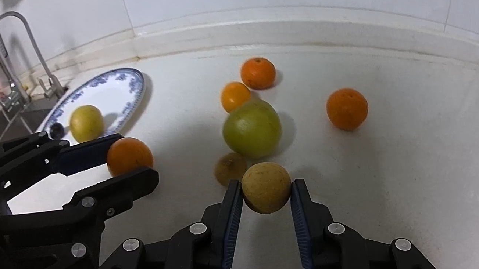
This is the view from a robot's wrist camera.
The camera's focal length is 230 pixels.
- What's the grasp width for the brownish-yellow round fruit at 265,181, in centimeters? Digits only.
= 2.4
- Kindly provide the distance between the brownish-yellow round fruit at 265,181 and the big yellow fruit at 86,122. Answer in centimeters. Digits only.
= 23.0
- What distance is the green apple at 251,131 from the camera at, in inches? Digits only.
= 6.7
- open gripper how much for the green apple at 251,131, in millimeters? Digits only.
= 45
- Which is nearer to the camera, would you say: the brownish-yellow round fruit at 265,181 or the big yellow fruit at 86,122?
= brownish-yellow round fruit
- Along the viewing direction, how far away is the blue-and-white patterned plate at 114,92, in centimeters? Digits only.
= 29.6
